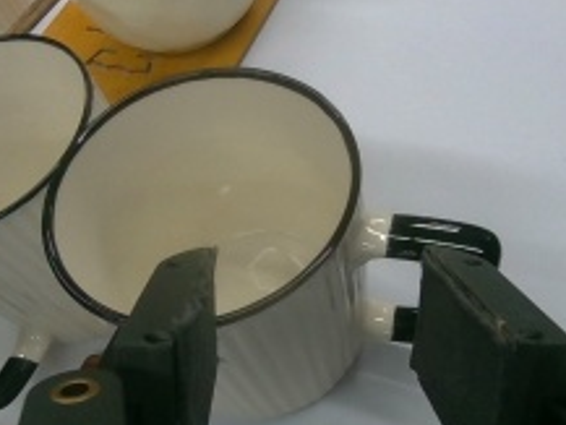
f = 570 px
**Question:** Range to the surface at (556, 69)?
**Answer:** 280 millimeters

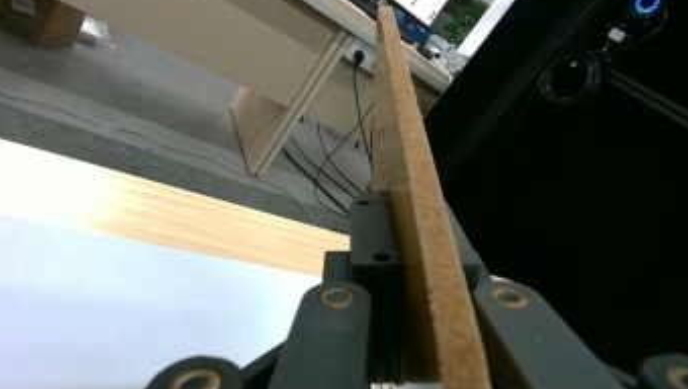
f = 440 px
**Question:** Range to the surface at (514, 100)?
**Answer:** 1390 millimeters

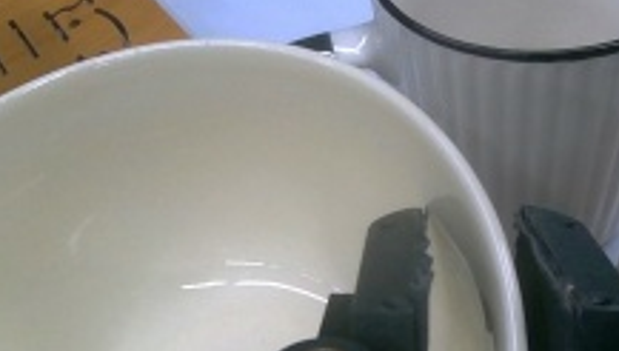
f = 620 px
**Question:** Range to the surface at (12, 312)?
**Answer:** 144 millimeters

